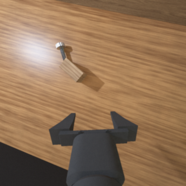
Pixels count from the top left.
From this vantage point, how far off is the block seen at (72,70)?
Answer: 28.8 cm or so.
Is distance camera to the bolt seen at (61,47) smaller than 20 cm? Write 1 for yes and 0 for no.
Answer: 0
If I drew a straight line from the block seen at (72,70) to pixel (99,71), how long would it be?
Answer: About 8.5 cm.
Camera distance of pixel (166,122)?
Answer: Around 30.8 cm.
